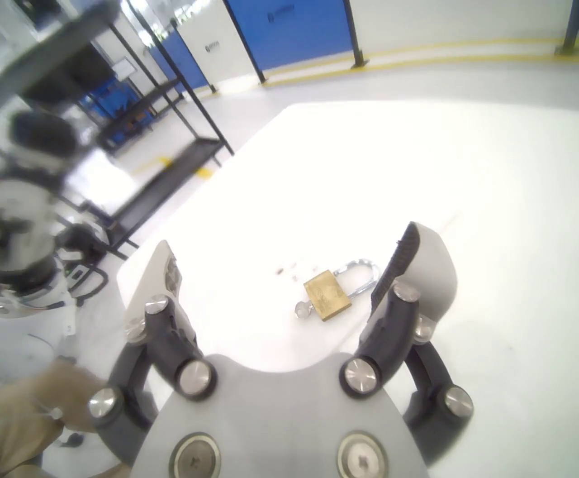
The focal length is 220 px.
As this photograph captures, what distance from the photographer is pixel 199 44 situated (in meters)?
3.005

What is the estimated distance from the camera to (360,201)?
293 mm

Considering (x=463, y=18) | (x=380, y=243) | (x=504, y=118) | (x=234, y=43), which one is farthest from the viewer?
(x=234, y=43)

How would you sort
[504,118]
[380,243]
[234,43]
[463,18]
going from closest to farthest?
[380,243]
[504,118]
[463,18]
[234,43]

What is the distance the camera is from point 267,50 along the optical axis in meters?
2.514

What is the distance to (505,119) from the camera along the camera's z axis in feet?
0.887

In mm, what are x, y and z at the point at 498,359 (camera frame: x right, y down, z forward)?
(161, 98, 150)

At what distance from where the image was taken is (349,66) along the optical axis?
2.058m

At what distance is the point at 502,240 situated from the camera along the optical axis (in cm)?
19.5

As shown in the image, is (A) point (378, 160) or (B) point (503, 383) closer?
(B) point (503, 383)

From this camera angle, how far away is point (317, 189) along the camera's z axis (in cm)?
34.0

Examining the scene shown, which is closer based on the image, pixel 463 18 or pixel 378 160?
pixel 378 160

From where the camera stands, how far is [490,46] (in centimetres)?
129.9

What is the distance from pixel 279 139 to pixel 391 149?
0.257 m

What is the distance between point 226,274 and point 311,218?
14.5 centimetres

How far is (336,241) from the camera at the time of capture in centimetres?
26.9

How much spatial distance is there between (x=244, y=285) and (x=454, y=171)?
0.301 metres

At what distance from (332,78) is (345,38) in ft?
1.115

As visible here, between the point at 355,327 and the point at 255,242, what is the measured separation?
181mm

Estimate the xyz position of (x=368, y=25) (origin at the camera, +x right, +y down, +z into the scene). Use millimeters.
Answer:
(702, -1711, 1710)

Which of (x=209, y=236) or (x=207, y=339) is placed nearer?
(x=207, y=339)

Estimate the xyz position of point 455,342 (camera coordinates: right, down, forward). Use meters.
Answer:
(0.139, 0.091, 0.168)

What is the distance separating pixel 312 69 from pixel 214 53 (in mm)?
1641
